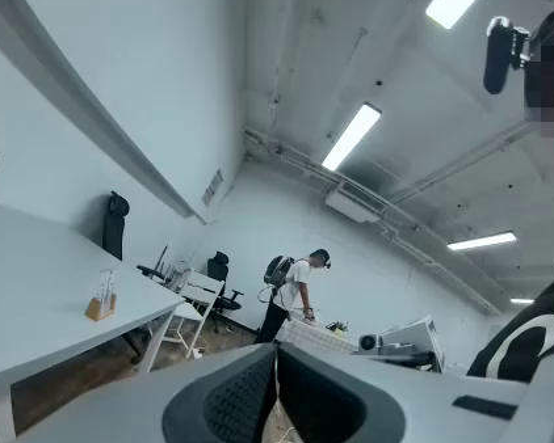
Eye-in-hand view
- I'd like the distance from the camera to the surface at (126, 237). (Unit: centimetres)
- The camera sees the surface at (126, 237) at a depth of 157.3 cm.
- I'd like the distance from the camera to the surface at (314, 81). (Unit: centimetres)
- The camera sees the surface at (314, 81) at a depth of 196.1 cm.
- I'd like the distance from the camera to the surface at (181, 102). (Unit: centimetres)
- The camera sees the surface at (181, 102) at a depth of 140.4 cm.
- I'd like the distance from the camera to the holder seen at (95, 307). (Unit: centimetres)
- The camera sees the holder seen at (95, 307) at a depth of 37.5 cm.
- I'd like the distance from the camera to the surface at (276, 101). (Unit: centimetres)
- The camera sees the surface at (276, 101) at a depth of 211.3 cm.
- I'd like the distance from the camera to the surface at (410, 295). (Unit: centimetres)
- The camera sees the surface at (410, 295) at a depth of 338.2 cm.
